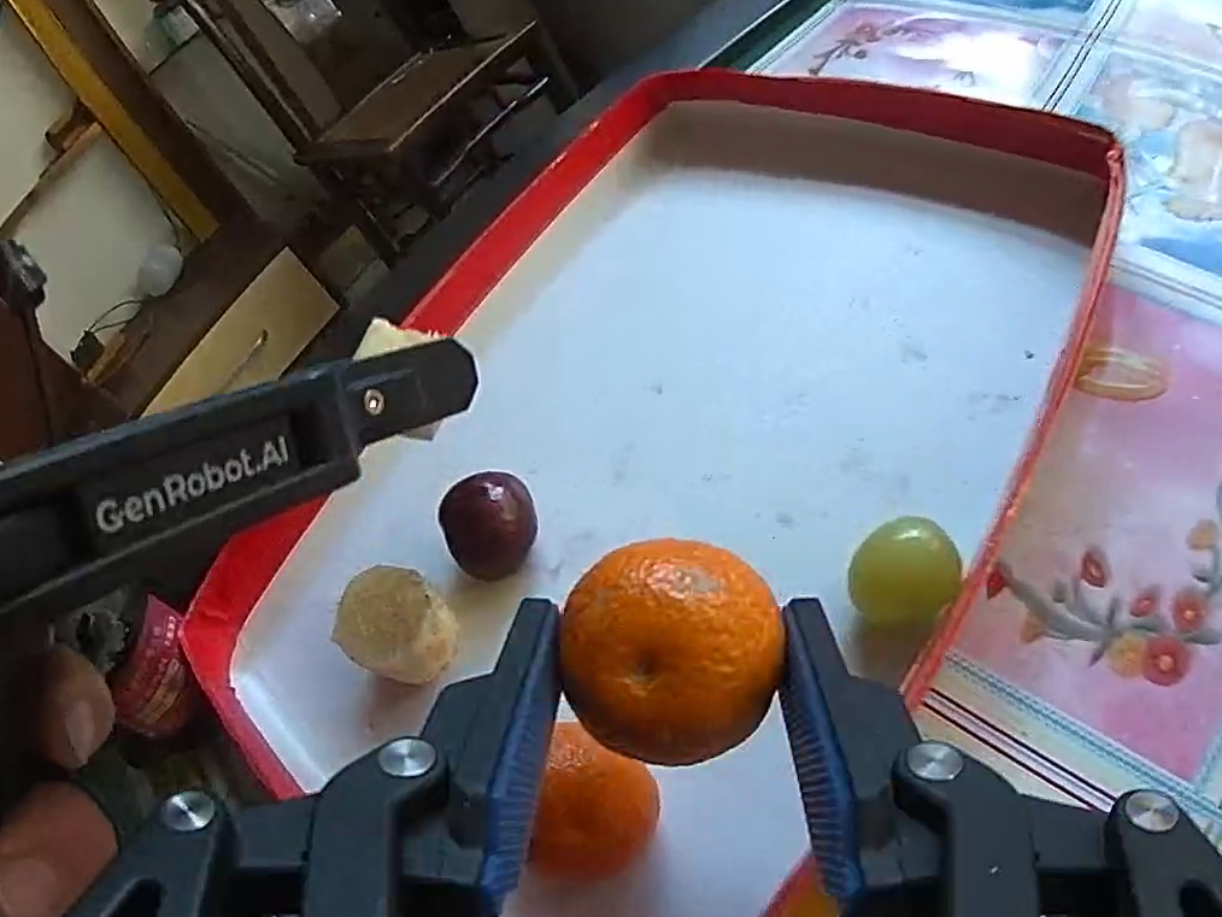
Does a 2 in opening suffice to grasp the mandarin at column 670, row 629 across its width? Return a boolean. true
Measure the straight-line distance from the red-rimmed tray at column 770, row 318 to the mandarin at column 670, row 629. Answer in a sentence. The 3D distance between the red-rimmed tray at column 770, row 318 and the mandarin at column 670, row 629 comes to 14.1 cm.
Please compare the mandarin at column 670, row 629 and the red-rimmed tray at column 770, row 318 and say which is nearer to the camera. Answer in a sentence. Comparing the mandarin at column 670, row 629 and the red-rimmed tray at column 770, row 318, the smaller distance from the camera belongs to the mandarin.
